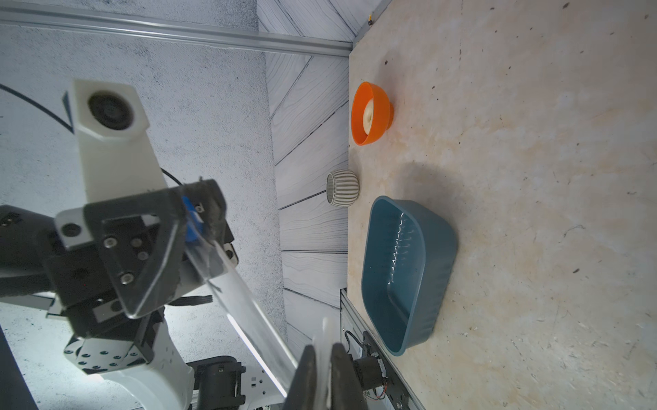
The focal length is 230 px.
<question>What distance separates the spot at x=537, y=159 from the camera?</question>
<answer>The spot at x=537, y=159 sits about 223 millimetres away.</answer>
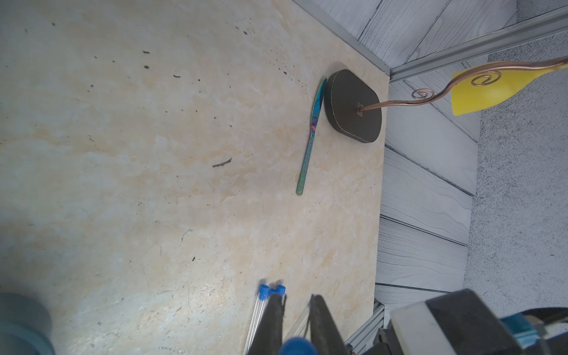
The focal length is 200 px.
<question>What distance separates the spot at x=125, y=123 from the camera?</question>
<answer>The spot at x=125, y=123 sits about 202 millimetres away.</answer>
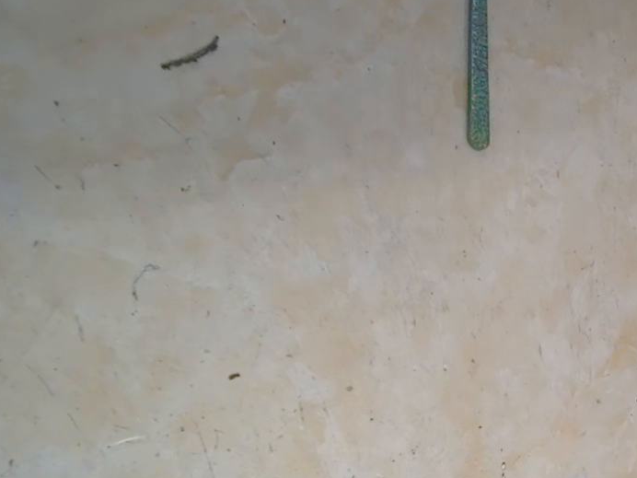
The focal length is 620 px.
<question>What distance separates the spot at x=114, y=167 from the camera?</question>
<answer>The spot at x=114, y=167 sits about 329 millimetres away.</answer>
